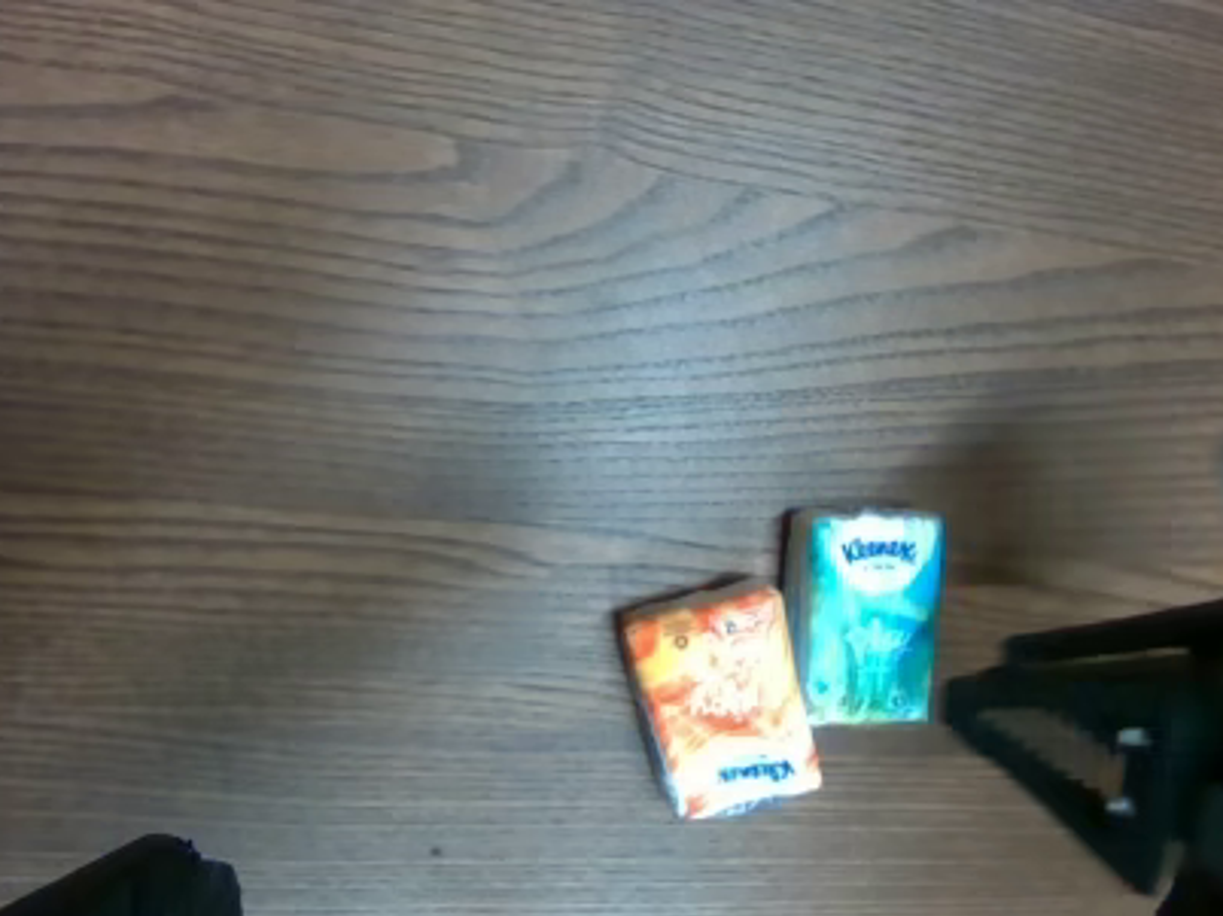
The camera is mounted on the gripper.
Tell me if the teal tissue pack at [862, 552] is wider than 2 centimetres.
yes

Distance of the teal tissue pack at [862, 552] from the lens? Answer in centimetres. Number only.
33.5

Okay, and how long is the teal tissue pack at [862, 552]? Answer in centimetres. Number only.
7.3

